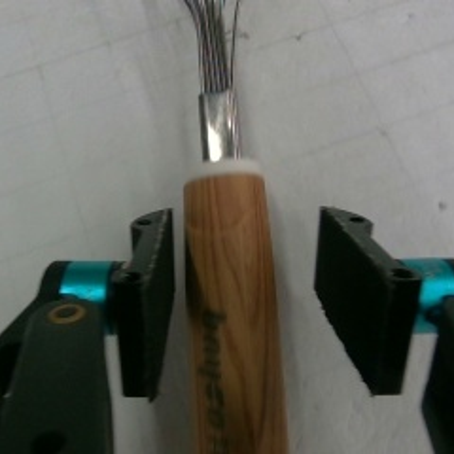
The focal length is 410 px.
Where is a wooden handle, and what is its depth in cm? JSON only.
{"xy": [239, 390], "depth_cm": 8.0}
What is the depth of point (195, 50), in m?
0.134
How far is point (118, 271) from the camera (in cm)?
7.3
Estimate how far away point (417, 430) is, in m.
0.105
